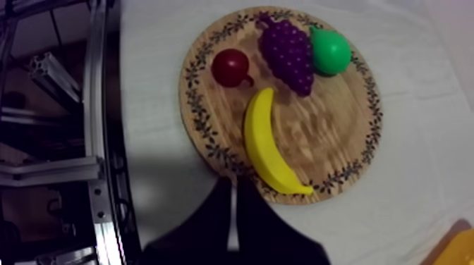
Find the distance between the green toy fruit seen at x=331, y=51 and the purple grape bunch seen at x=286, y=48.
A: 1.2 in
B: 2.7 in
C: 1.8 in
B
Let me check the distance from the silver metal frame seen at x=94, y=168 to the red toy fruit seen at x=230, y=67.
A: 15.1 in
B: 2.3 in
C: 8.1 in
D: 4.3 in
C
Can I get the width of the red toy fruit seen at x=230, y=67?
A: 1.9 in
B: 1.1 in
A
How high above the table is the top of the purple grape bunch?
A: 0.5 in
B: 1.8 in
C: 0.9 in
B
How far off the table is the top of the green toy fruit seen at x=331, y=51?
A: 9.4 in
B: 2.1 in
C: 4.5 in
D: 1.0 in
B
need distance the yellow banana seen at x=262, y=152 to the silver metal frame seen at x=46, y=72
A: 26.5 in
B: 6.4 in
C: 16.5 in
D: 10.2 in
D
